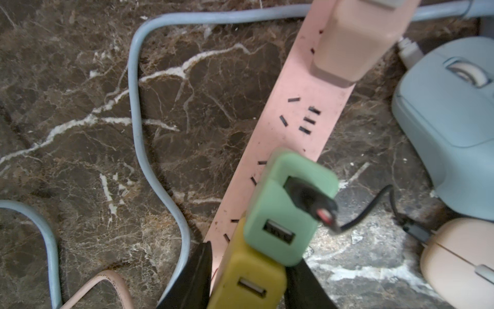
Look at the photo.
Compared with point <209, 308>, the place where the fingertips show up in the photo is higher.
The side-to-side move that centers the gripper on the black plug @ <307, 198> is 2.0 cm right.
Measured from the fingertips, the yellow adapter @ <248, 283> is 2.7 cm away.
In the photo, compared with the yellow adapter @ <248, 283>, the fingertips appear higher.
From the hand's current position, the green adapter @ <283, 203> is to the right.
